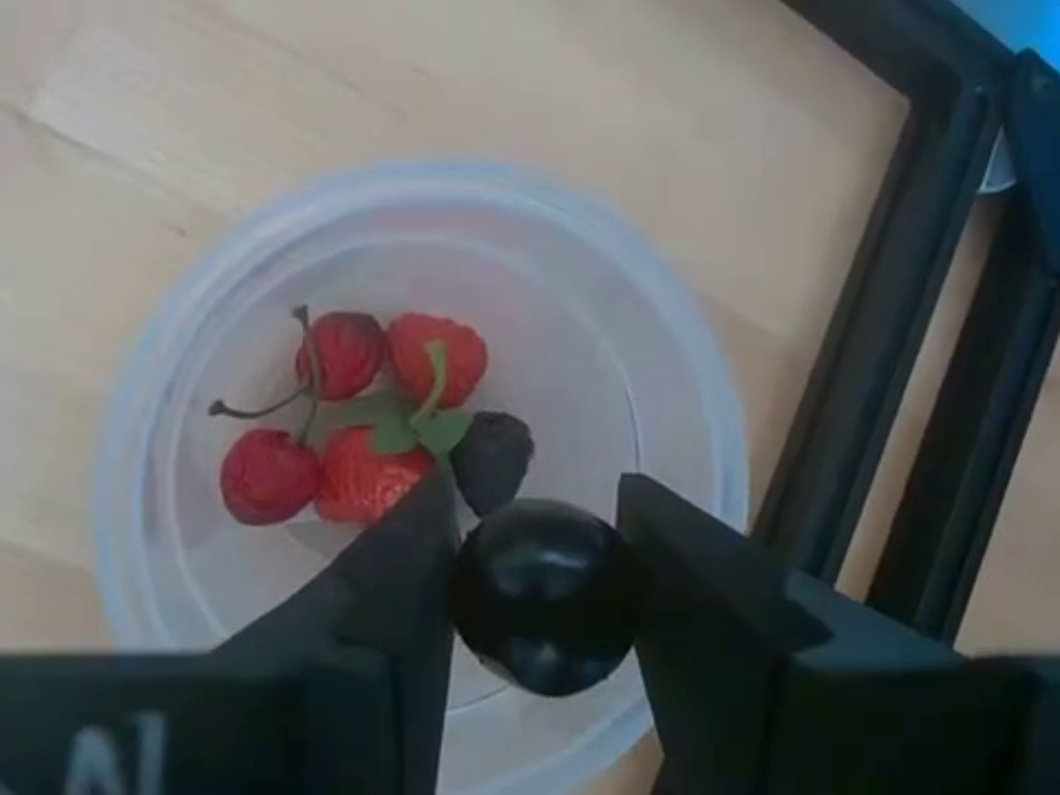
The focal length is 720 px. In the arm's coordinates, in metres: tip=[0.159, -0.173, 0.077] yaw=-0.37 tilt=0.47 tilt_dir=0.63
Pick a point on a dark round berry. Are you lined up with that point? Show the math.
Dark round berry: pixel (550, 584)
Where the gripper would land: (546, 516)
Gap right in the image ~ -0.008 m
Gap up in the image ~ -0.005 m
Image right, in the arm's axes = (cos(yaw), sin(yaw)) = (cos(-0.37), sin(-0.37)) = (0.932, -0.362)
Image up, in the arm's axes = (-sin(yaw), cos(yaw)) = (0.362, 0.932)
Move = gap right * image right + gap up * image up = -0.008 * (0.932, -0.362) + (-0.005) * (0.362, 0.932) = (-0.009, -0.002) m
Target = tip + move = (0.159, -0.173) + (-0.009, -0.002) = (0.150, -0.175) m
Distance to move = sqrt((-0.009)**2 + (-0.002)**2) = 0.009 m
Lined up (within 0.02 m)? 0.009 < 0.02, so yes
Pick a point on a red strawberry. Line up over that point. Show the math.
Red strawberry: pixel (418, 327)
Where the gripper would land: (546, 516)
Gap right in the image ~ -0.009 m
Gap up in the image ~ 0.036 m
Image right, in the arm's axes = (cos(yaw), sin(yaw)) = (cos(-0.37), sin(-0.37)) = (0.932, -0.362)
Image up, in the arm's axes = (-sin(yaw), cos(yaw)) = (0.362, 0.932)
Move = gap right * image right + gap up * image up = -0.009 * (0.932, -0.362) + 0.036 * (0.362, 0.932) = (0.005, 0.037) m
Target = tip + move = (0.159, -0.173) + (0.005, 0.037) = (0.164, -0.136) m
Distance to move = sqrt(0.005**2 + 0.037**2) = 0.037 m
Lined up before moving (within 0.02 m)? 0.037 >= 0.02, so no
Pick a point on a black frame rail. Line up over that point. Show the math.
Black frame rail: pixel (988, 91)
Where the gripper would land: (546, 516)
Gap right in the image ~ 0.176 m
Gap up in the image ~ 0.121 m
Image right, in the arm's axes = (cos(yaw), sin(yaw)) = (cos(-0.37), sin(-0.37)) = (0.932, -0.362)
Image up, in the arm's axes = (-sin(yaw), cos(yaw)) = (0.362, 0.932)
Move = gap right * image right + gap up * image up = 0.176 * (0.932, -0.362) + 0.121 * (0.362, 0.932) = (0.208, 0.049) m
Target = tip + move = (0.159, -0.173) + (0.208, 0.049) = (0.367, -0.124) m
Distance to move = sqrt(0.208**2 + 0.049**2) = 0.214 m
Lined up before moving (within 0.02 m)? 0.214 >= 0.02, so no
